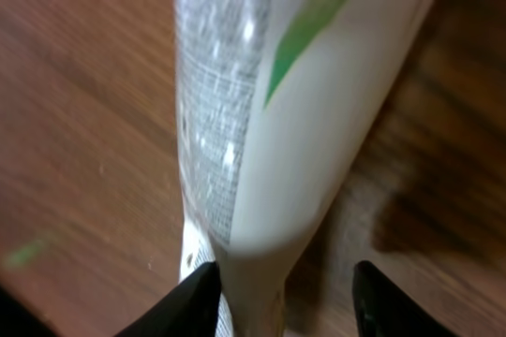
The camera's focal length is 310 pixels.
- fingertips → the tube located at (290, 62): 0.06 meters.
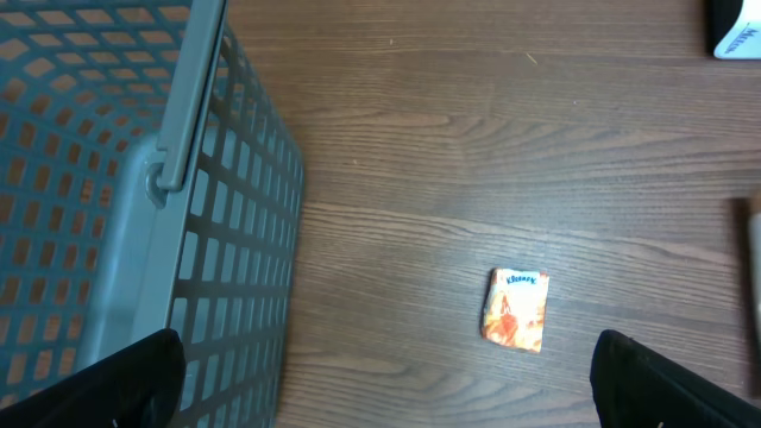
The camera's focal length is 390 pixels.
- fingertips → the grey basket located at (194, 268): 0.18 meters.
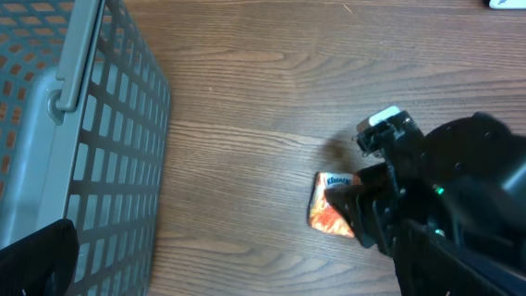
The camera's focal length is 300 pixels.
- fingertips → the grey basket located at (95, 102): 0.19 meters.
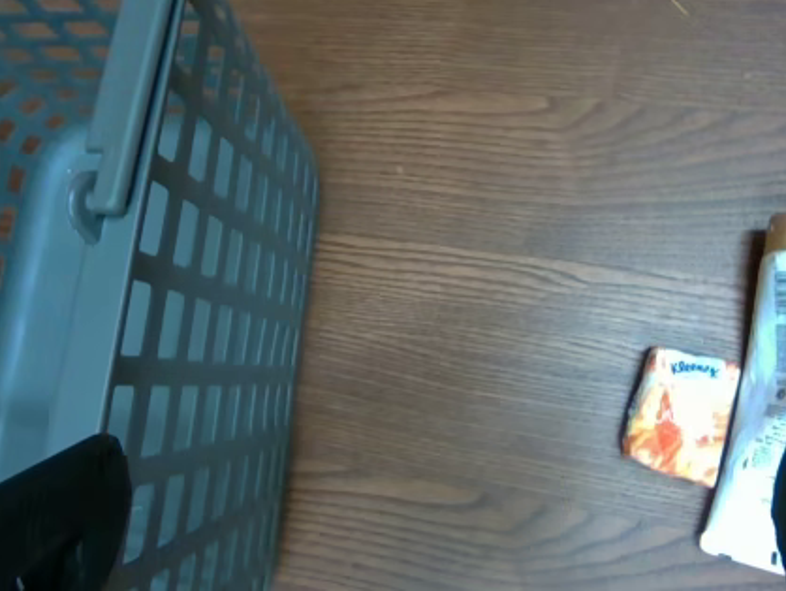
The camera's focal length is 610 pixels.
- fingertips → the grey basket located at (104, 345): 0.13 meters.
